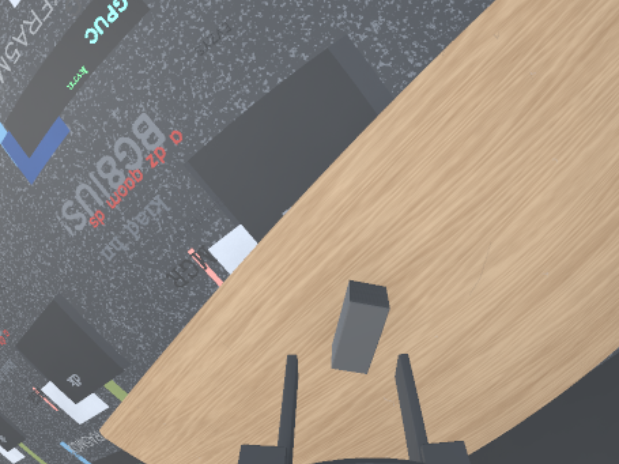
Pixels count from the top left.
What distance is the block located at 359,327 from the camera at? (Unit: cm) 20.5
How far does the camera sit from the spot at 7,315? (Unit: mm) 261
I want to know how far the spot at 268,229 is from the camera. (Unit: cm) 21.4
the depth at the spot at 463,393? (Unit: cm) 25.1
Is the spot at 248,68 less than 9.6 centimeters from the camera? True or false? false
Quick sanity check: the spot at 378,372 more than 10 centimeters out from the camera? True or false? true
